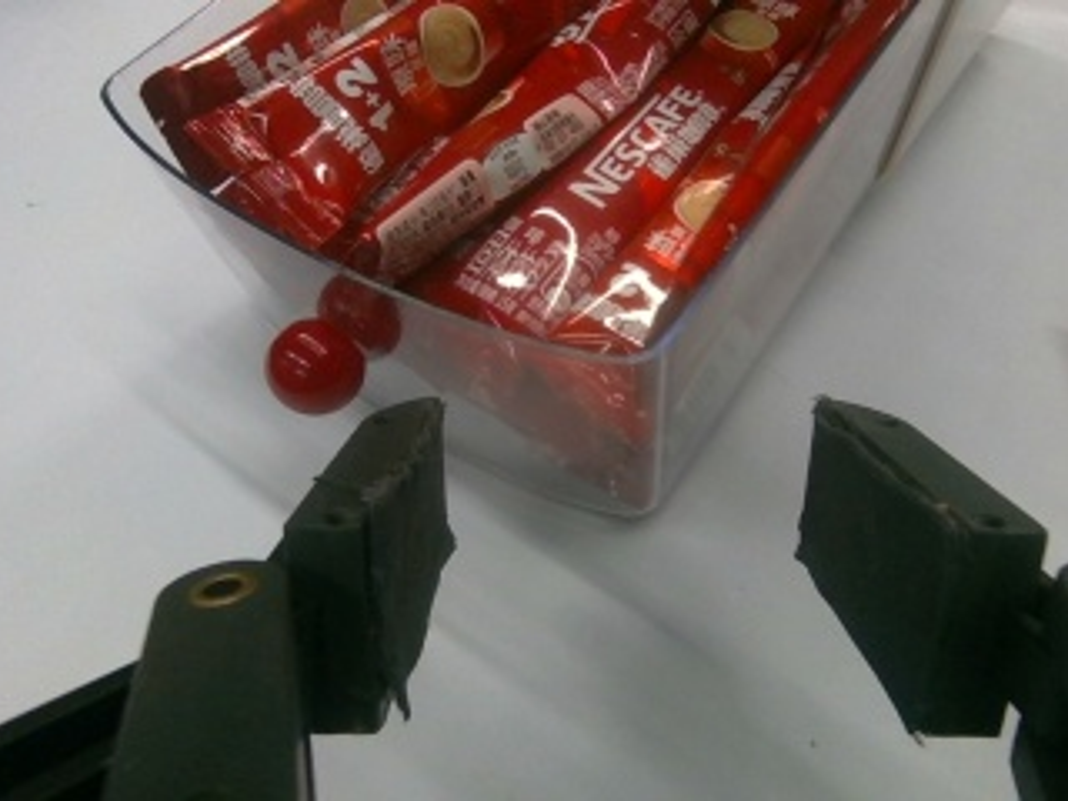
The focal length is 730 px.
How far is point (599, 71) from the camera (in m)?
0.148
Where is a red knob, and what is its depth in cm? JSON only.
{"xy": [315, 365], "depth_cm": 12.4}
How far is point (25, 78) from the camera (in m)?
0.255
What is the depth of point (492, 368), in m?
0.104
